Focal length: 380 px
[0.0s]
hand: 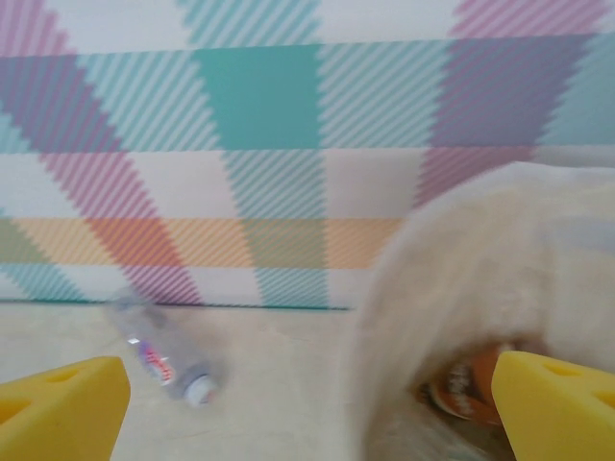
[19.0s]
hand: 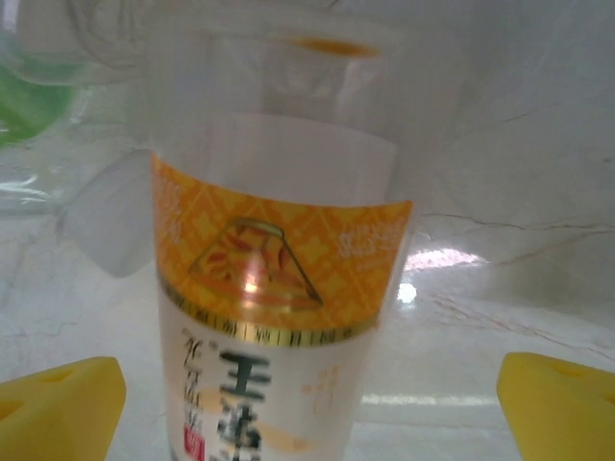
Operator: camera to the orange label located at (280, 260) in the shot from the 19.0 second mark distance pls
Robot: It's roughly 60 mm from the lens.
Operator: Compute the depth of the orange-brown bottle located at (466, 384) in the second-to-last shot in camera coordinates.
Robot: About 324 mm.
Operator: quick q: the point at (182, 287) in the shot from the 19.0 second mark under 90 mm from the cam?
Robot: Yes.
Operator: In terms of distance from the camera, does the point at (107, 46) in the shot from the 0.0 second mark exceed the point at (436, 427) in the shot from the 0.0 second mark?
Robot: No.
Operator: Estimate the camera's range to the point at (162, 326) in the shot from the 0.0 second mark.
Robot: Somewhere near 500 mm.
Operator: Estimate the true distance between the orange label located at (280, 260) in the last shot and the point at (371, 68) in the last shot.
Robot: 58 mm or so.
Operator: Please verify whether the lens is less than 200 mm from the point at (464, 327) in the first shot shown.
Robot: No.
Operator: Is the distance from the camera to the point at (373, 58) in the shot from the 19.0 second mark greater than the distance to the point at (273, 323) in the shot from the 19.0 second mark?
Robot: Yes.
